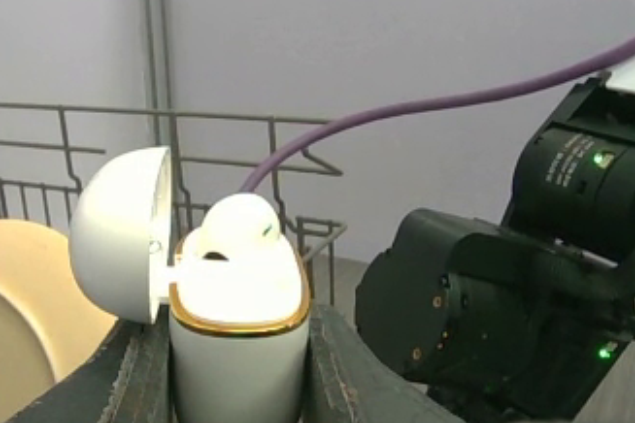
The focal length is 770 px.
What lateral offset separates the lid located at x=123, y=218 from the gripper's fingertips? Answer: Left 17 mm
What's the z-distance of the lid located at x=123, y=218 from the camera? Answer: 117 mm
